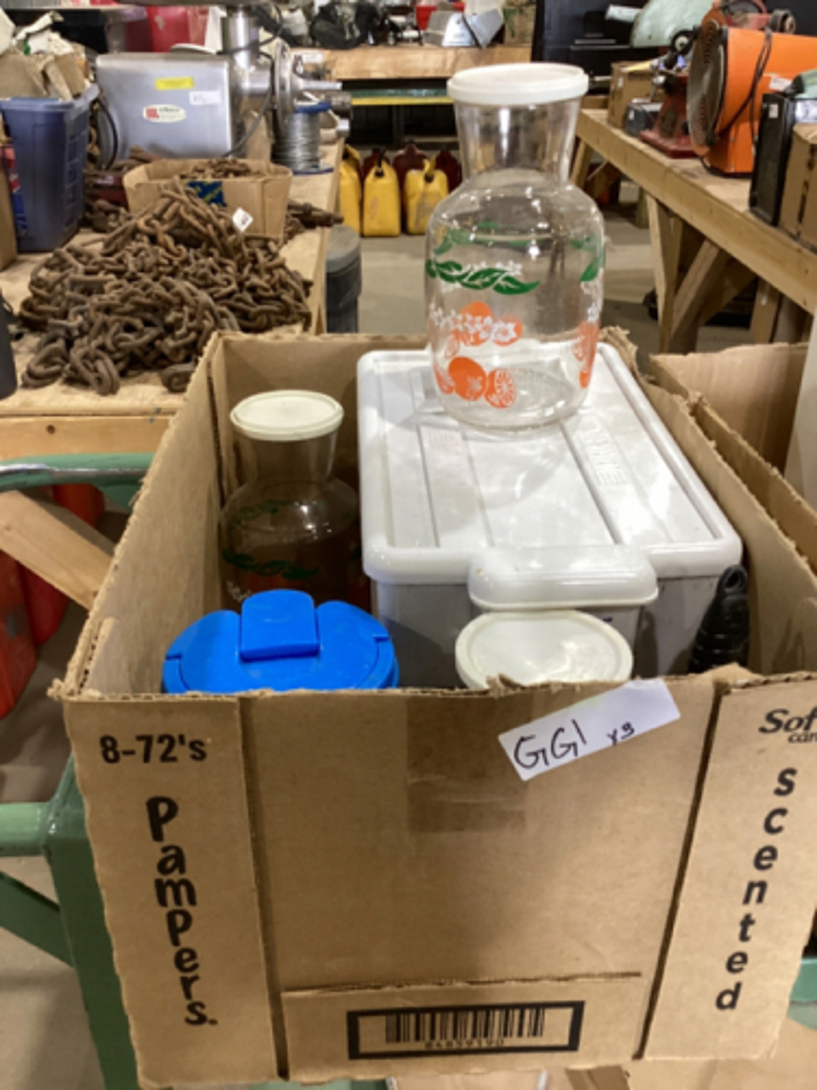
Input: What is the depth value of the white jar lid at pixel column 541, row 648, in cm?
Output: 73.4
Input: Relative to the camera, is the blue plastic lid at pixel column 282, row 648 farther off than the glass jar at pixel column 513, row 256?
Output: Nope.
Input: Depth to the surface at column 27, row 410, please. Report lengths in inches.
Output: 50.3
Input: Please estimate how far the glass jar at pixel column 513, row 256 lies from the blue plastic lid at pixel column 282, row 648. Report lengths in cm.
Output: 51.1
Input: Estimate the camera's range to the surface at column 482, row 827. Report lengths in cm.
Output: 65.0
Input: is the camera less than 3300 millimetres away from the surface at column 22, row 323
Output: Yep.
